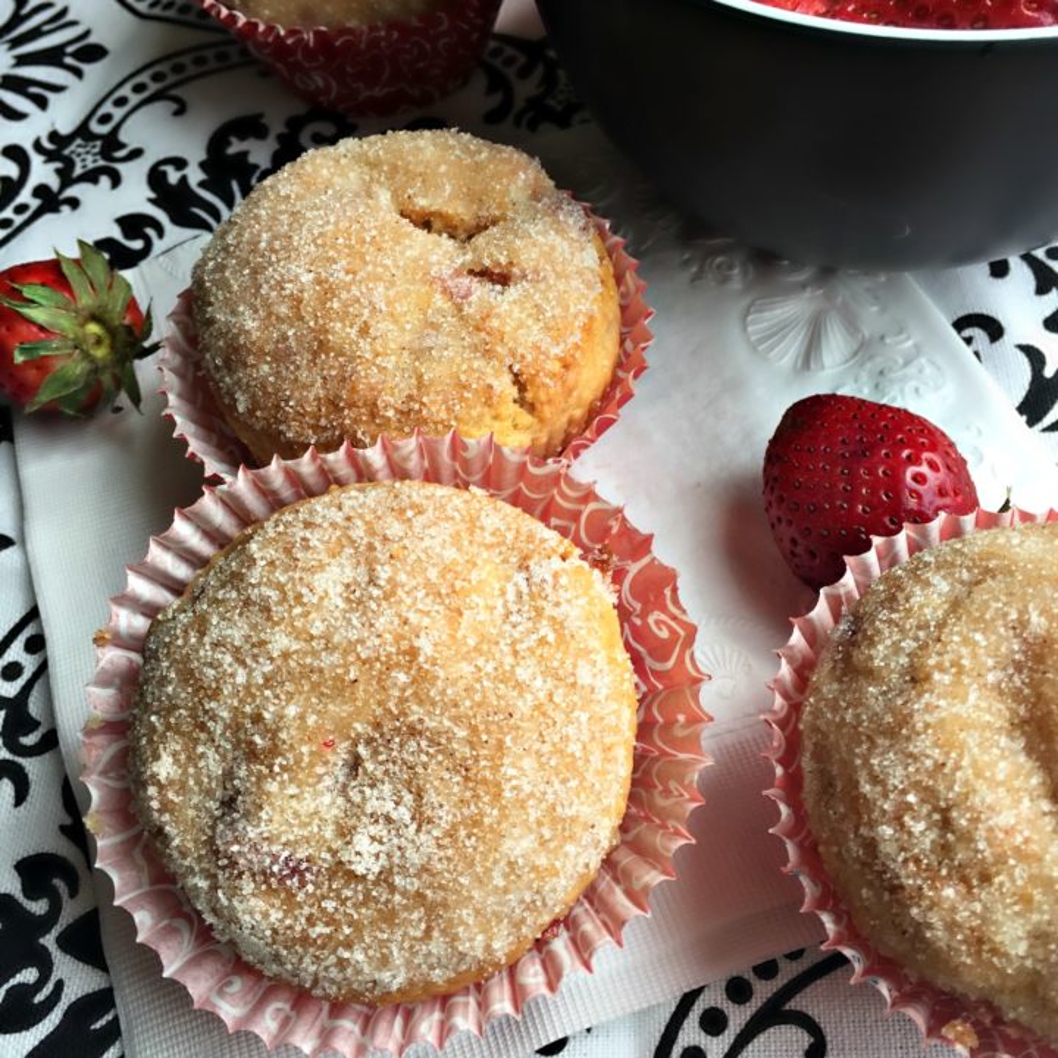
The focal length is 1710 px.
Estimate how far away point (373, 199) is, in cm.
24.3
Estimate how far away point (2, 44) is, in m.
0.309
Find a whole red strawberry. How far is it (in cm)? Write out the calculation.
Location: (855, 479)
Edge pixels: (764, 509), (955, 448)
Apparent span = √((955 − 764)² + (509 − 448)²) = 201 px
Real span ≈ 2.7 cm
Distance = focal length × real span / apparent span = 1710 × 2.7 / 201 = 23.0 cm
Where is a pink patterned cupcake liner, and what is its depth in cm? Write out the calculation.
Location: (234, 454)
Edge pixels: (168, 406), (648, 335)
Apparent span = √((648 − 168)² + (406 − 335)²) = 485 px
Real span ≈ 7.2 cm
Distance = focal length × real span / apparent span = 1710 × 7.2 / 485 = 25.4 cm
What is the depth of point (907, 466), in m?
0.229
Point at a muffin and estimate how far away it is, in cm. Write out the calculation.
Location: (385, 738)
Edge pixels: (257, 967), (513, 509)
Apparent span = √((513 − 257)² + (967 − 509)²) = 525 px
Real span ≈ 6.3 cm
Distance = focal length × real span / apparent span = 1710 × 6.3 / 525 = 20.5 cm
